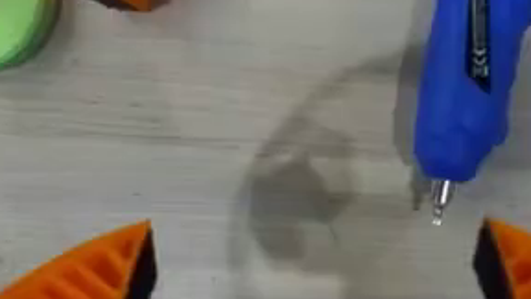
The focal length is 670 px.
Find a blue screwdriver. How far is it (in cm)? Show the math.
Location: (489, 6)
Edge pixels: (428, 44), (519, 58)
Span in the image = √((519 - 428)² + (58 - 44)²) = 92 px
Physical span ≈ 4.6 cm
Depth = focal length × physical span / span in the image = 670 × 4.6 / 92 = 33.5 cm
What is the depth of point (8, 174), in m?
0.396
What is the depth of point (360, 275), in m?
0.390
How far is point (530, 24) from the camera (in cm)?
36.5
